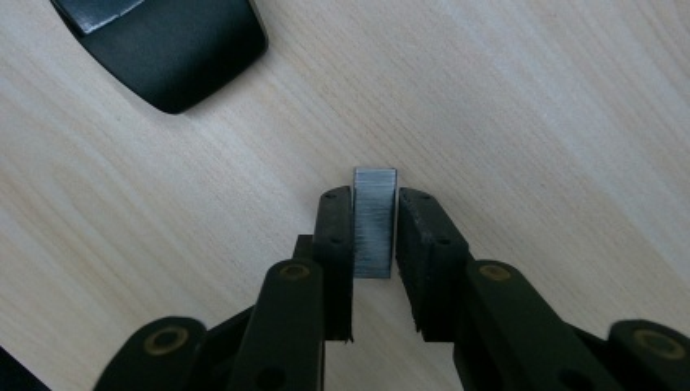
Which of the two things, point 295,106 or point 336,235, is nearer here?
point 336,235

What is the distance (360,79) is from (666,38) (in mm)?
93

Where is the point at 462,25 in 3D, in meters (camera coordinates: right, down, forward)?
(0.036, -0.052, 0.108)

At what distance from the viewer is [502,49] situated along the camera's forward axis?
109 mm

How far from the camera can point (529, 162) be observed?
11.3cm

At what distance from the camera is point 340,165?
0.12 meters

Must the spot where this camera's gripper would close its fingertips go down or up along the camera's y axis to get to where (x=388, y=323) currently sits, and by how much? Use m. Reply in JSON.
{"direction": "down", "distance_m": 0.038}

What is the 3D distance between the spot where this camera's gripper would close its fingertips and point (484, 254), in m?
0.04

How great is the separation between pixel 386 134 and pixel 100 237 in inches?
4.08

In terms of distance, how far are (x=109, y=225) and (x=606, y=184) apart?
16.6cm

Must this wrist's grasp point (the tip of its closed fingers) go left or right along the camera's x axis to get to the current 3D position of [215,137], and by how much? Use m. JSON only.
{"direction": "left", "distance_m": 0.051}

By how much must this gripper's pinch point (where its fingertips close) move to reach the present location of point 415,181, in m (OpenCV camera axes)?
(0.014, -0.011, 0.002)

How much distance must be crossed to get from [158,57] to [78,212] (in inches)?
2.49

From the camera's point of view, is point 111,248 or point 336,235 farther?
point 111,248

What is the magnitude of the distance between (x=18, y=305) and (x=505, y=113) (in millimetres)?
180

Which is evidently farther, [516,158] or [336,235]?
[516,158]

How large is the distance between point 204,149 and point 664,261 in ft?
0.51

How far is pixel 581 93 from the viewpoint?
11.0cm

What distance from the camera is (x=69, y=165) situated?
4.64 inches

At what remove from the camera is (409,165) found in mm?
114

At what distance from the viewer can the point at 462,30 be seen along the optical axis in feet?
0.35

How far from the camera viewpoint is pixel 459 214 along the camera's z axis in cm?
11.6

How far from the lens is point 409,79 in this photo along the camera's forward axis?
0.363 ft

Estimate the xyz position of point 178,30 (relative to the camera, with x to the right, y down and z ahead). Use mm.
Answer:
(-45, -45, 95)

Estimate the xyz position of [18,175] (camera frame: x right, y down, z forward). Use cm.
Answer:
(-11.0, -0.7, 11.9)
